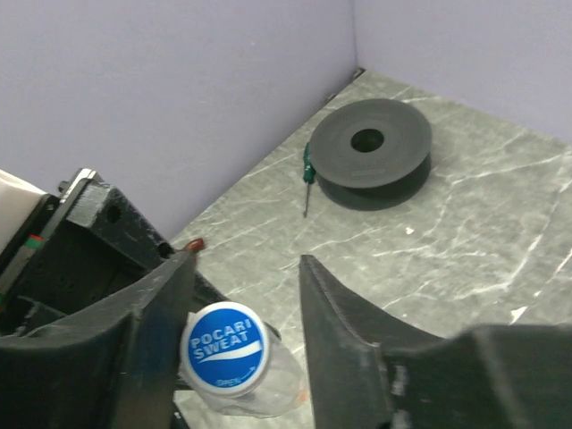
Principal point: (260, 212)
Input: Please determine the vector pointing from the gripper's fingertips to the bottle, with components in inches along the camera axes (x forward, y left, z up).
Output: [-0.9, 0.0, -1.3]
